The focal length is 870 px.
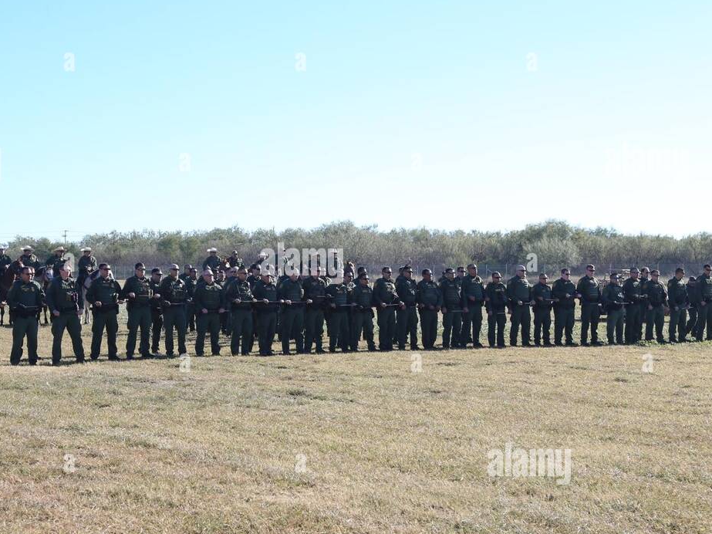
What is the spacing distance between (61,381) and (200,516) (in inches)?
279

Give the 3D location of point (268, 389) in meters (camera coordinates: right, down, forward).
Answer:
(-1.28, 1.79, 12.66)

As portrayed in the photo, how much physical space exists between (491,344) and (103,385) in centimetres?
1092

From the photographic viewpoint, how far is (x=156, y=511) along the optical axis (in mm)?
6380

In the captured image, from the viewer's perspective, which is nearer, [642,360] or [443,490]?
[443,490]

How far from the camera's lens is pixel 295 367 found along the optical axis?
15664mm

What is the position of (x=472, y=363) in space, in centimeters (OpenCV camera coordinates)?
(225, 186, 1698)

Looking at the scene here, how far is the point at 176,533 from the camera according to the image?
5901mm

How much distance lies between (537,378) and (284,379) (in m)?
4.19

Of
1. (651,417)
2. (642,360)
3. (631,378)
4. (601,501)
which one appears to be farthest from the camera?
(642,360)

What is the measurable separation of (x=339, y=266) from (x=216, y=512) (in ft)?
82.4

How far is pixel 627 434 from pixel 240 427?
14.1ft

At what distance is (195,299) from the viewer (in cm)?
1783

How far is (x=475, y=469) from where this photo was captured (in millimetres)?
7930

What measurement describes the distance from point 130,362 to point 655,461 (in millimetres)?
10342

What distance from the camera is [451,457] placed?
27.5 feet

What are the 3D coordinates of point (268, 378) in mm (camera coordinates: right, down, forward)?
(-1405, 1797, 13945)

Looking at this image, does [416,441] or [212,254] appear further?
[212,254]

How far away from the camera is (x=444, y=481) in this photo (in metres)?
7.50

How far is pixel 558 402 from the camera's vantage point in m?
12.0

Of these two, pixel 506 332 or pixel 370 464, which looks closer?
pixel 370 464

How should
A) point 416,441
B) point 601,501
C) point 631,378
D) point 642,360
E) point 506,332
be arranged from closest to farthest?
1. point 601,501
2. point 416,441
3. point 631,378
4. point 642,360
5. point 506,332

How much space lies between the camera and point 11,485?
22.7 ft
